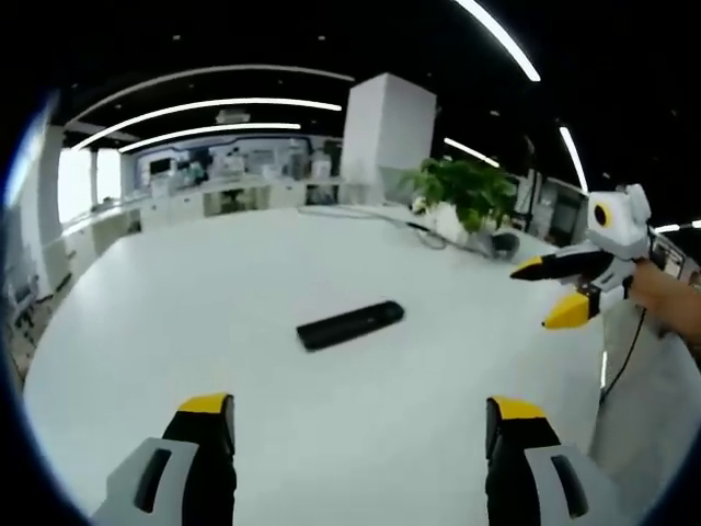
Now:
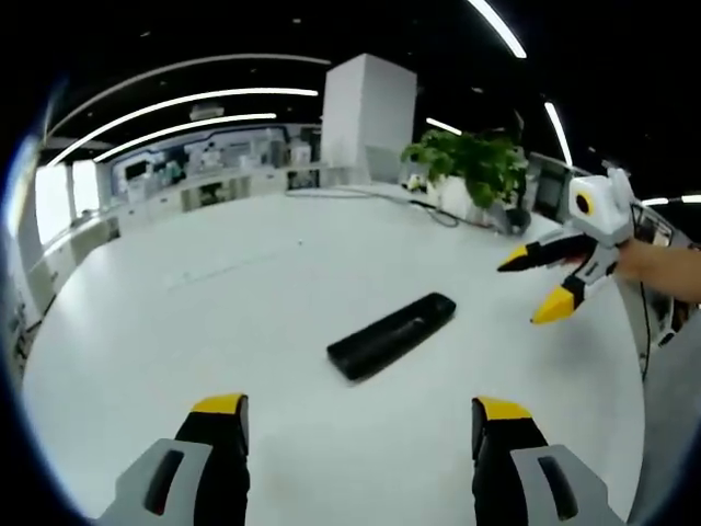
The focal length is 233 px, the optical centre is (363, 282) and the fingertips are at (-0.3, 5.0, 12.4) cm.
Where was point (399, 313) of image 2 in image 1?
[357, 312]
